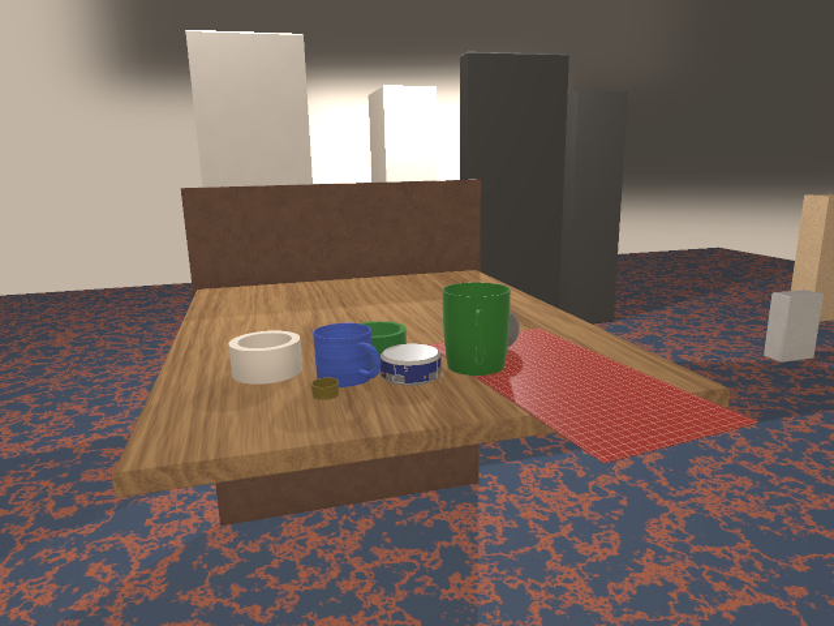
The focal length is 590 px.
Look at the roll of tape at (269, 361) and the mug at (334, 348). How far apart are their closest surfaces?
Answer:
about 30 millimetres
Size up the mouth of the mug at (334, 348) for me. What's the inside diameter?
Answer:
about 77 millimetres
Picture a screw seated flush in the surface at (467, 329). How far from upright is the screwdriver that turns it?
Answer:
about 88°
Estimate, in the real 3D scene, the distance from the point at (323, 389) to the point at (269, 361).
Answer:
about 107 millimetres
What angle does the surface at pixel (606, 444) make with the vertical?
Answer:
about 90°
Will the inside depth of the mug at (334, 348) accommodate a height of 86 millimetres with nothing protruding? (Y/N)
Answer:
N
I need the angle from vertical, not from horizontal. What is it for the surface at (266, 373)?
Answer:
about 0°
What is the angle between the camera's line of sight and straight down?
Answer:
about 76°
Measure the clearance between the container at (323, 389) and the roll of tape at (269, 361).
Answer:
about 68 millimetres
